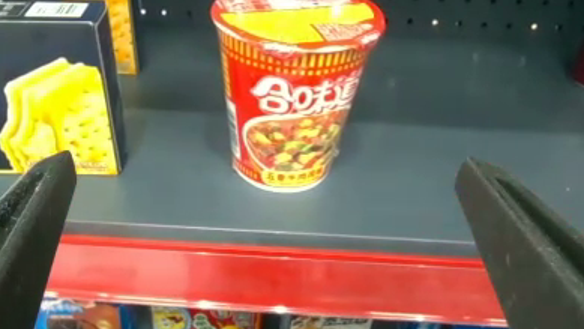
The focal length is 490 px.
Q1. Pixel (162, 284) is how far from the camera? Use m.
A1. It's 0.272m away.

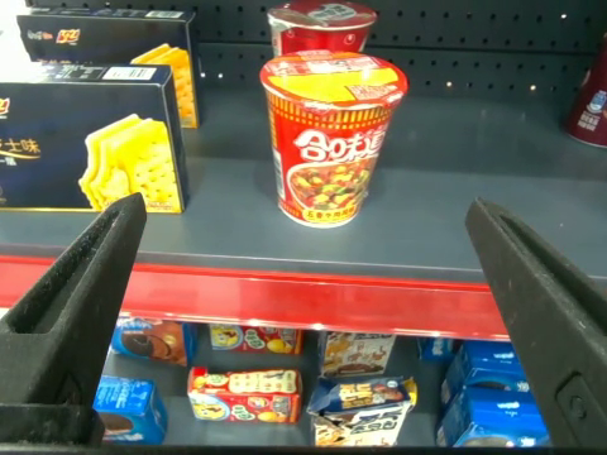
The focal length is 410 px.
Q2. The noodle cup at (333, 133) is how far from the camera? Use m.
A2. It's 0.240m away.

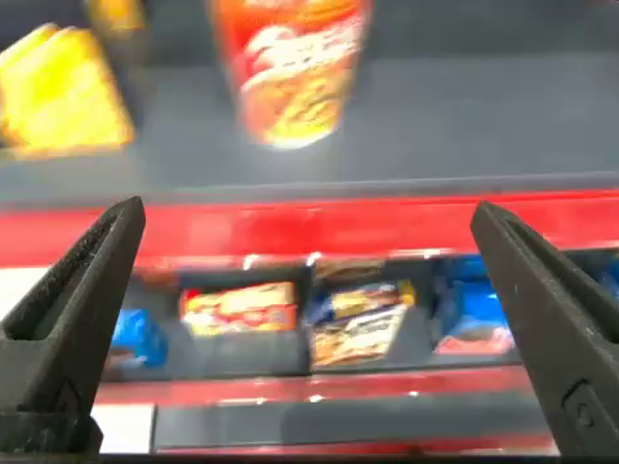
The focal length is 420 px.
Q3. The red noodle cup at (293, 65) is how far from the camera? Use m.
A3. It's 0.206m away.

